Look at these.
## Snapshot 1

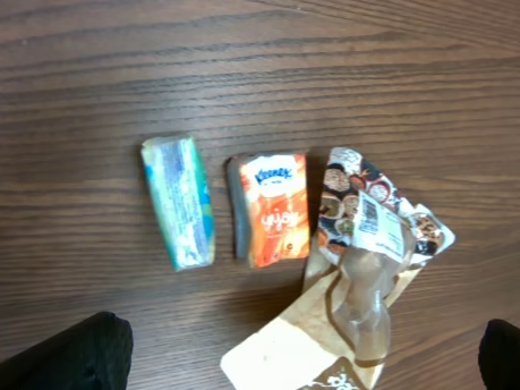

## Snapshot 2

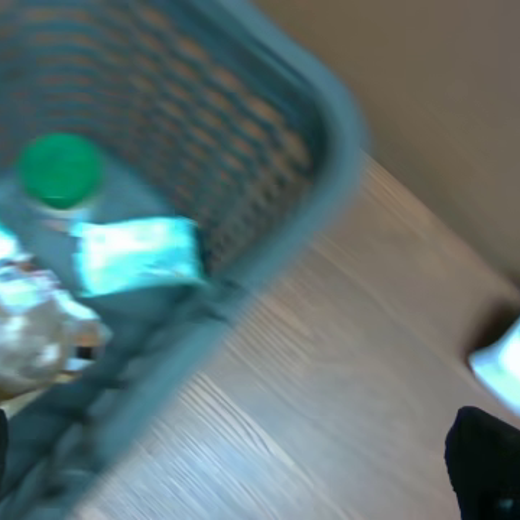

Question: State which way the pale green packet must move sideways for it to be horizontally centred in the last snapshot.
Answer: right

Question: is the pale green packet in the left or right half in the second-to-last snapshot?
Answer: left

